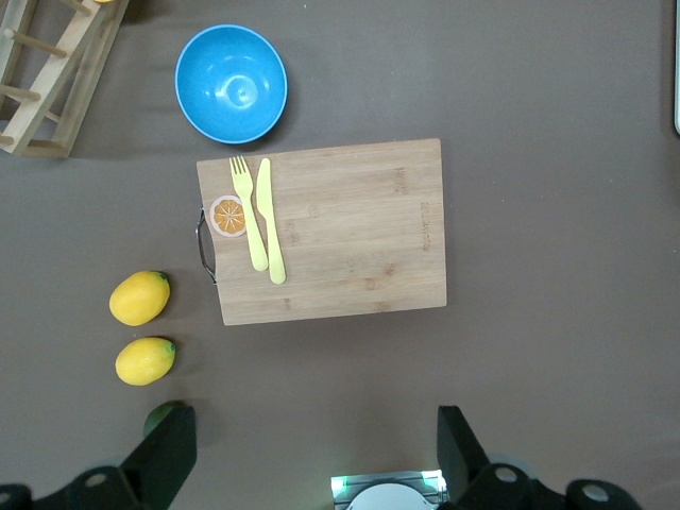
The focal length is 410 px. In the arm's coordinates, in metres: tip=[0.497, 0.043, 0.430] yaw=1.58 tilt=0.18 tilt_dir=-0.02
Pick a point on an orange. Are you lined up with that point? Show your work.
Orange: at (227, 218)
Going straight down, the gripper lands at: (337, 225)
Gap right in the image ≈ -0.150 m
Gap up in the image ≈ 0.012 m
Image right, in the arm's axes = (cos(yaw), sin(yaw)) = (cos(1.58), sin(1.58)) = (-0.009, 1.000)
Image up, in the arm's axes = (-sin(yaw), cos(yaw)) = (-1.000, -0.009)
Move = gap right × image right + gap up × image up = -0.150 × (-0.009, 1.000) + 0.012 × (-1.000, -0.009) = (-0.011, -0.150) m
Goal = tip + move = (0.497, 0.043) + (-0.011, -0.150) = (0.486, -0.107) m
Length of the move = √((-0.011)² + (-0.150)²) = 0.150 m
Lined up (within 0.02 m)? 0.150 ≥ 0.02, so no
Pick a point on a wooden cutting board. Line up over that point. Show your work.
Wooden cutting board: at (359, 207)
Going straight down, the gripper lands at: (337, 225)
Gap right in the image ≈ 0.031 m
Gap up in the image ≈ 0.023 m
Image right, in the arm's axes = (cos(yaw), sin(yaw)) = (cos(1.58), sin(1.58)) = (-0.009, 1.000)
Image up, in the arm's axes = (-sin(yaw), cos(yaw)) = (-1.000, -0.009)
Move = gap right × image right + gap up × image up = 0.031 × (-0.009, 1.000) + 0.023 × (-1.000, -0.009) = (-0.023, 0.031) m
Goal = tip + move = (0.497, 0.043) + (-0.023, 0.031) = (0.474, 0.074) m
Length of the move = √((-0.023)² + 0.031²) = 0.039 m
Lined up before moving (within 0.02 m)? 0.039 ≥ 0.02, so no
